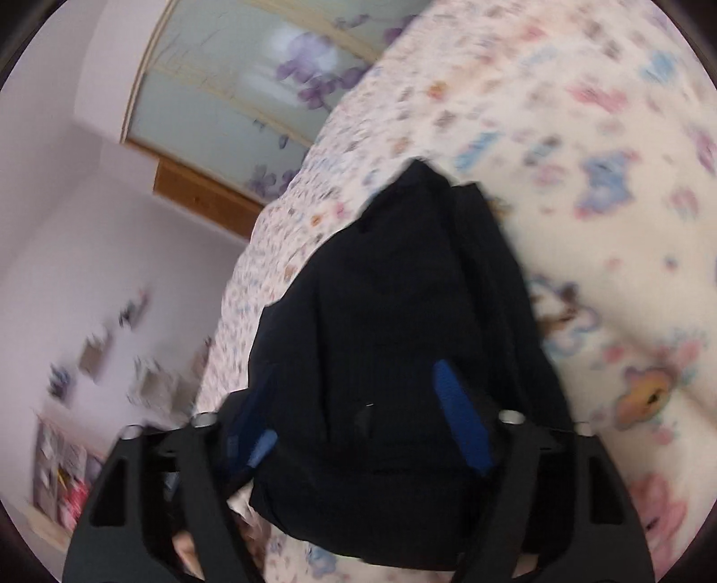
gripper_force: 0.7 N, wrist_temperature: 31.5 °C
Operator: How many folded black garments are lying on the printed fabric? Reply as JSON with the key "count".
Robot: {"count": 1}
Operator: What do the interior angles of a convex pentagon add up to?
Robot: 540 degrees
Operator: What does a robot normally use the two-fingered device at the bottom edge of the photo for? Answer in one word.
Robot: Gripping
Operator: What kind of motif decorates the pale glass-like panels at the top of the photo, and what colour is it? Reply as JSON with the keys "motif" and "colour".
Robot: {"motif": "flowers", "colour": "purple"}
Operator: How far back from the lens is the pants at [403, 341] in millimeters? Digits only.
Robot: 162
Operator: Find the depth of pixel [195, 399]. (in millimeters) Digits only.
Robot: 1922
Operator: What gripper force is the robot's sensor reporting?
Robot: 0.7 N
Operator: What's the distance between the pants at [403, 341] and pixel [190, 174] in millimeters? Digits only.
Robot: 2596
